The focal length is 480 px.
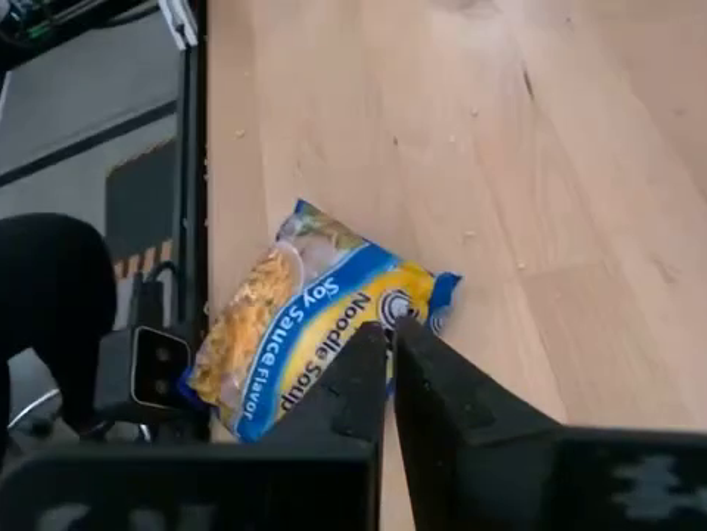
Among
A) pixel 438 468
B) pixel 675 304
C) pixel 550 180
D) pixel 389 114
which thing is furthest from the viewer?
pixel 389 114

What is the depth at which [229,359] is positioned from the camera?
0.800ft

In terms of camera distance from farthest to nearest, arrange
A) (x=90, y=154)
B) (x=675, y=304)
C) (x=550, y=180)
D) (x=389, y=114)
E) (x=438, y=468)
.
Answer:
(x=90, y=154)
(x=389, y=114)
(x=550, y=180)
(x=675, y=304)
(x=438, y=468)

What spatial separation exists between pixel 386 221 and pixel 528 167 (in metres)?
0.09

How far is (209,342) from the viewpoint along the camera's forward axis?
0.834ft

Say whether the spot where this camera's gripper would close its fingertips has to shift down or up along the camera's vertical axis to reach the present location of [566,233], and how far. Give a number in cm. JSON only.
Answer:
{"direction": "up", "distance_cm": 3.5}

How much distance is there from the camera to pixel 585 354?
225 millimetres

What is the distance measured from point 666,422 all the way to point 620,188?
11.7cm

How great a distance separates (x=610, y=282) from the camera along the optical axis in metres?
0.23

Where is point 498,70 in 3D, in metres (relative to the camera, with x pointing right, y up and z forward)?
(0.092, 0.125, 0.307)

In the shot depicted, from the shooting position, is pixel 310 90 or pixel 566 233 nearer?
pixel 566 233

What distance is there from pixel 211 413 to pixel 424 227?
164mm

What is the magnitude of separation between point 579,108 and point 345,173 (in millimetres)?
143

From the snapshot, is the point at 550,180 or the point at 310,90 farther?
the point at 310,90

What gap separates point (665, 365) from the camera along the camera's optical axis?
21.3 centimetres

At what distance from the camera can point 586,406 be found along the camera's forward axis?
21.6 cm

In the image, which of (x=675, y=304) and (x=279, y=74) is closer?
(x=675, y=304)

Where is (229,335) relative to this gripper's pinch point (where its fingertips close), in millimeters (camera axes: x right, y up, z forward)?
(-72, -18, 138)

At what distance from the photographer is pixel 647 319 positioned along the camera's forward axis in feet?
0.73

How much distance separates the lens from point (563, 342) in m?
0.23

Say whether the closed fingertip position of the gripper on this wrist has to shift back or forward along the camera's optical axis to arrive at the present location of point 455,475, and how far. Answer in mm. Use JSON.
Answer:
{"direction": "back", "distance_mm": 47}

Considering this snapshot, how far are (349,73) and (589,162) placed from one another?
7.06 inches

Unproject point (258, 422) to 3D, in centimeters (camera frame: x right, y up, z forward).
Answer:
(-4.6, -7.6, 22.8)

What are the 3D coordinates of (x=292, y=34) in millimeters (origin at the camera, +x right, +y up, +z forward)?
(-51, 190, 389)

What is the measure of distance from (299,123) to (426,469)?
0.31 metres

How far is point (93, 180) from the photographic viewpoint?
1.50 metres

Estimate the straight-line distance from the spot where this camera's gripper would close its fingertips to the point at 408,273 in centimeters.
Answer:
13.8
